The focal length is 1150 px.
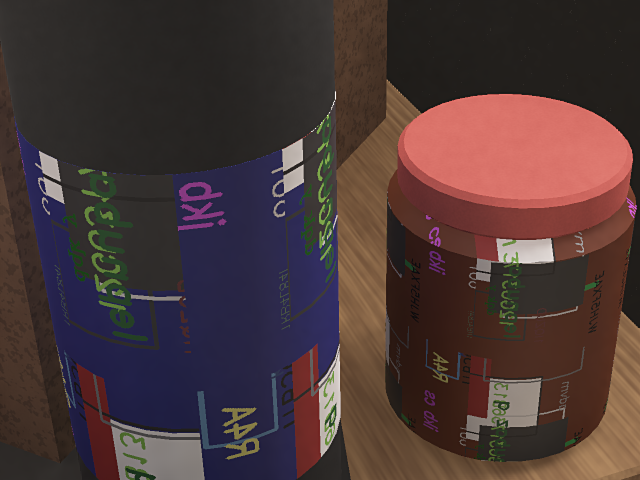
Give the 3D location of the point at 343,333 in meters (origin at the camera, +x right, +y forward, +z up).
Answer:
(0.010, 0.481, -0.039)

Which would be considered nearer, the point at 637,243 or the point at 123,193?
the point at 123,193

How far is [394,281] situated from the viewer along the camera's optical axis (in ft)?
1.31

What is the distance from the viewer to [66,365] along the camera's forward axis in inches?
13.42

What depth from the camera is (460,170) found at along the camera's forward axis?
37.1 centimetres

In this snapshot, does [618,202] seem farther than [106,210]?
Yes

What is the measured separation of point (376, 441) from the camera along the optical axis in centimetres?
42.6

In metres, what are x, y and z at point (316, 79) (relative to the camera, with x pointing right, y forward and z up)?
(-0.001, 0.295, 0.041)

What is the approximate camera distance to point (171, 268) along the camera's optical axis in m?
0.30

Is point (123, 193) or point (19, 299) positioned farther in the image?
point (19, 299)

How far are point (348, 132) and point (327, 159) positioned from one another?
287 millimetres

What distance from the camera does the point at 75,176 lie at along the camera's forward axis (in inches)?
11.39

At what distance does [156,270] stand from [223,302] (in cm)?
2.0

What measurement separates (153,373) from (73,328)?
27 millimetres

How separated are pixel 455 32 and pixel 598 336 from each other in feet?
2.47

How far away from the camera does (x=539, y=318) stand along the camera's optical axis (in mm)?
373

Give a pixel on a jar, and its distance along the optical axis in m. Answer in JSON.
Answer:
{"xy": [506, 274], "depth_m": 0.364}

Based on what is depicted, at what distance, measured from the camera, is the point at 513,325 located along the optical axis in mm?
375
